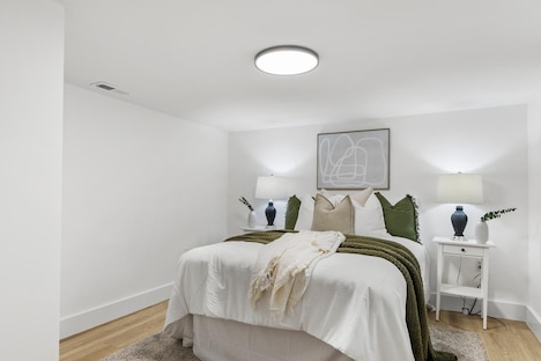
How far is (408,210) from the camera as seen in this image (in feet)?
11.7

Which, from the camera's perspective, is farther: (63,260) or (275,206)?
(275,206)

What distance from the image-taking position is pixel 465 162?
364 cm

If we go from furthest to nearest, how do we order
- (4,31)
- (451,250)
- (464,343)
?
(451,250) → (464,343) → (4,31)

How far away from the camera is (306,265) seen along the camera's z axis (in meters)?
2.08

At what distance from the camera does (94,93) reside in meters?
3.25

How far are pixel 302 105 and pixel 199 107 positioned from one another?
1.15m

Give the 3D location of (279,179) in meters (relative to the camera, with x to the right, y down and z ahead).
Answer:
(0.12, 0.00, 4.46)

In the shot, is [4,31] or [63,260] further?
[63,260]

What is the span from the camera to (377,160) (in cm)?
407

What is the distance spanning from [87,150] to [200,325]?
195 cm

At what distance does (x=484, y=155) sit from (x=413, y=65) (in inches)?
66.5

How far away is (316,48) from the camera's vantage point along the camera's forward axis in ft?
7.49

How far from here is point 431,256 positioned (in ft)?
12.2

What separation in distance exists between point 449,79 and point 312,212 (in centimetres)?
180

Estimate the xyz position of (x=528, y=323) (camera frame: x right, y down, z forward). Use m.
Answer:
(2.51, 1.39, 3.09)

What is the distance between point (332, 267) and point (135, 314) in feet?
8.07

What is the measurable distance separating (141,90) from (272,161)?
6.89ft

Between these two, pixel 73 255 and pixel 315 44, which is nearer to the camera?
pixel 315 44

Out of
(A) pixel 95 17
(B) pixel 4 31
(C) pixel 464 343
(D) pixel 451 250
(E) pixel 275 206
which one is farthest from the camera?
(E) pixel 275 206

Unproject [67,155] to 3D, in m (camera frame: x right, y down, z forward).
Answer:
(-1.80, -0.21, 2.99)

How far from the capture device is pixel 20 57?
164 centimetres

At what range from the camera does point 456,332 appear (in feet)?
9.57
